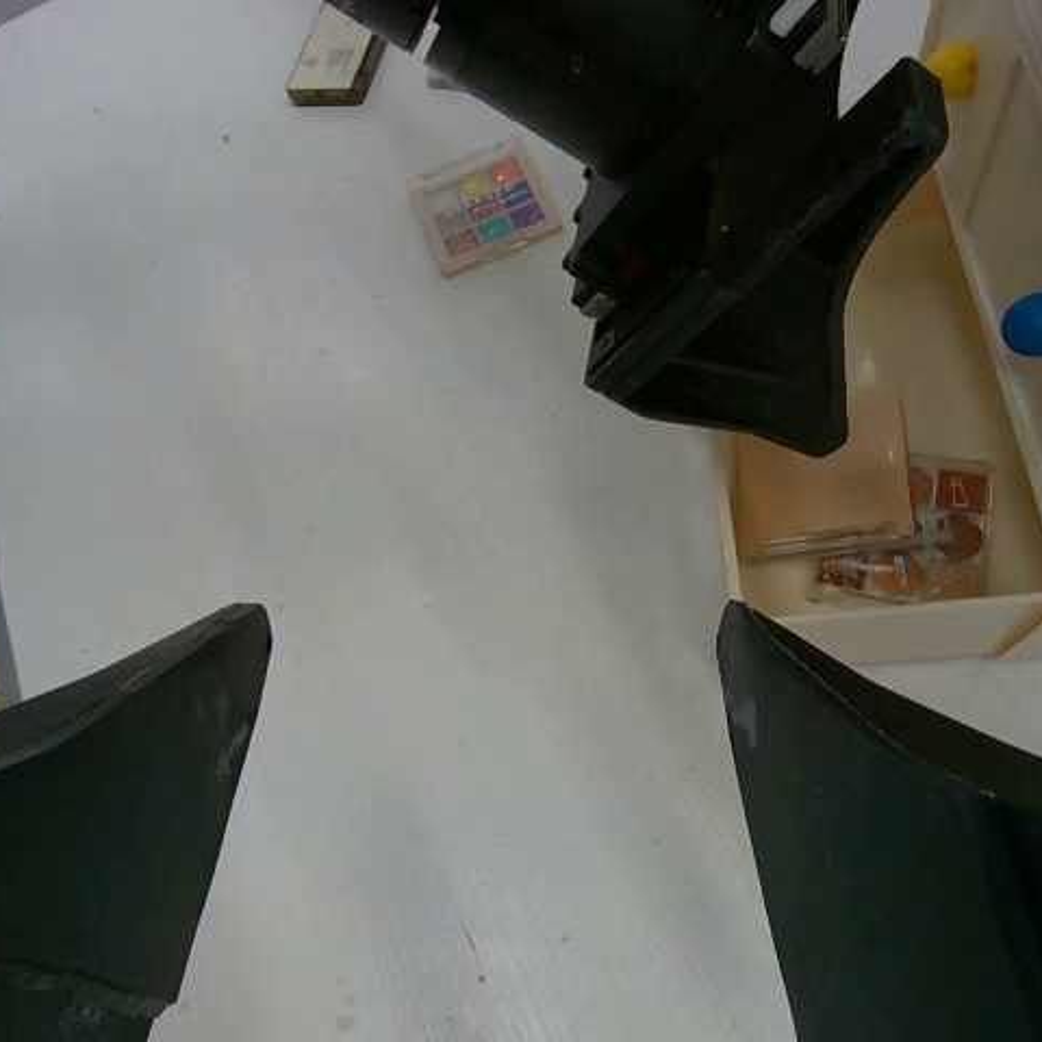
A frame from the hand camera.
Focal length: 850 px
Q: Hey, how wide's the palette seen at (x=489, y=207) in m? Just the number.
A: 0.071
Q: How far into the scene is the tabletop seen at (x=268, y=545), counting from the camera in m? Just the number.
A: 0.416
